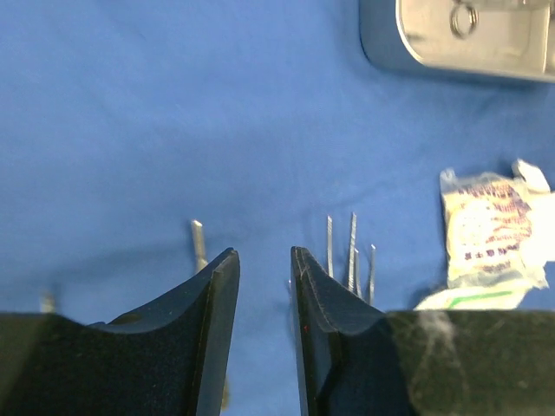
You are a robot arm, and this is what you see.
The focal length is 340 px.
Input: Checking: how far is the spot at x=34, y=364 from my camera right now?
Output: Around 0.030 m.
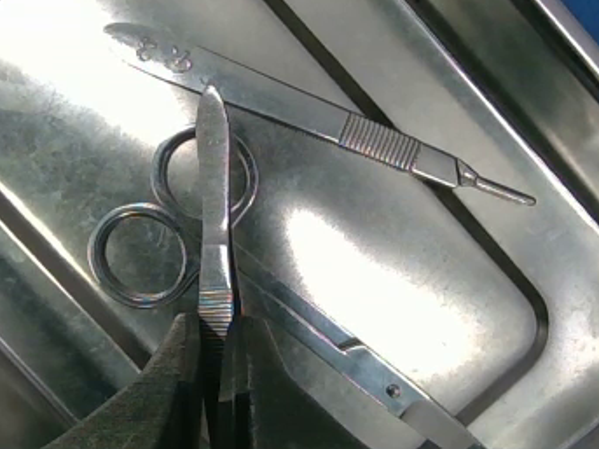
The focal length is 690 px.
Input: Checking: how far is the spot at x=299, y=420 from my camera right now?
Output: Around 0.088 m.
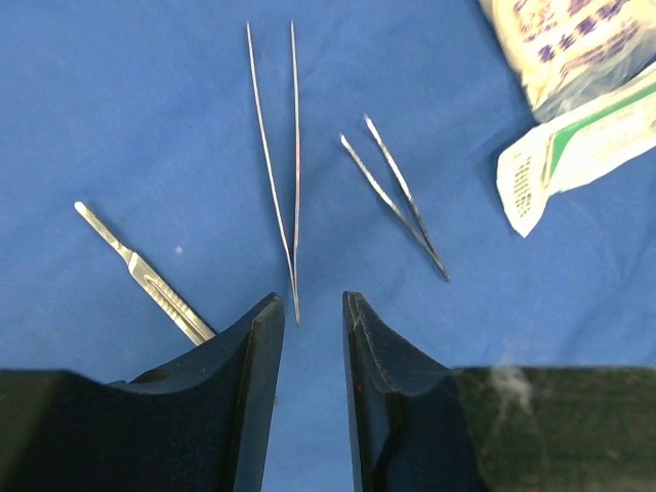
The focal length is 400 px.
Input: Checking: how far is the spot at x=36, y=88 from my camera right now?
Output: Around 0.165 m.
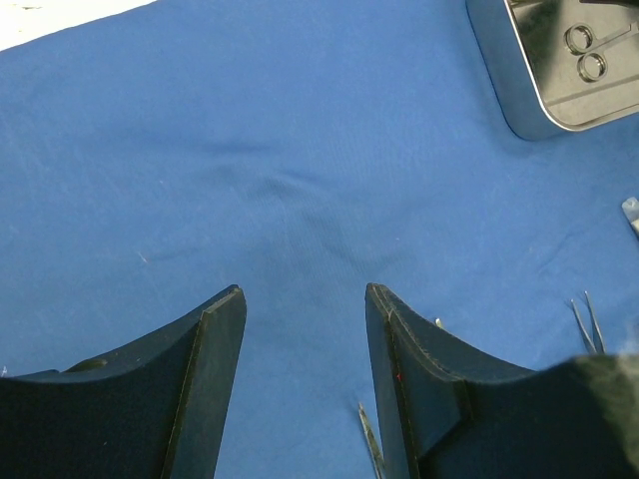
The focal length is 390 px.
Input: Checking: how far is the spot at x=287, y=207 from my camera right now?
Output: Around 0.275 m.
